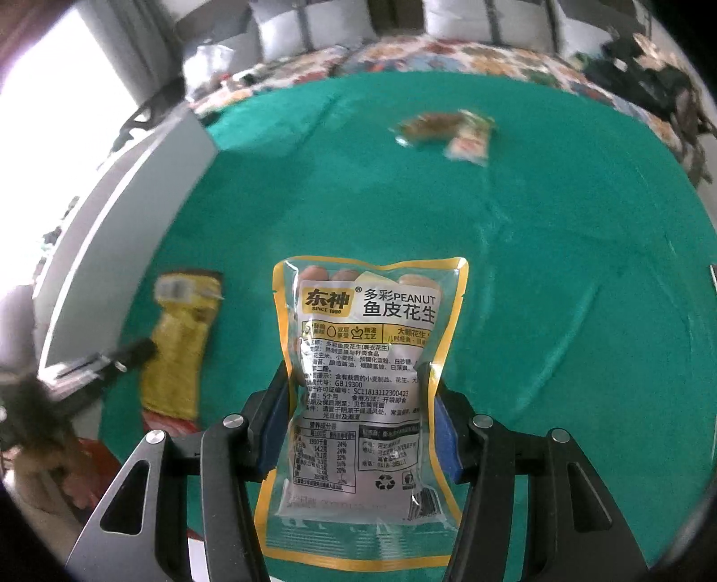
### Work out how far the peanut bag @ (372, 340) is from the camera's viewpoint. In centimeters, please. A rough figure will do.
10 cm

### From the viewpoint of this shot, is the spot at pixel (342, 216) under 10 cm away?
No

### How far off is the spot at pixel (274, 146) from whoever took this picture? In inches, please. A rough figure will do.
13 in

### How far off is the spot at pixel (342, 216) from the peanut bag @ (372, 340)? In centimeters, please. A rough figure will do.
16 cm

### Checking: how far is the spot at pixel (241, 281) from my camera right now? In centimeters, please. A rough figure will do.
24 cm

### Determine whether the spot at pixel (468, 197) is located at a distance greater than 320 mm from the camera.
No

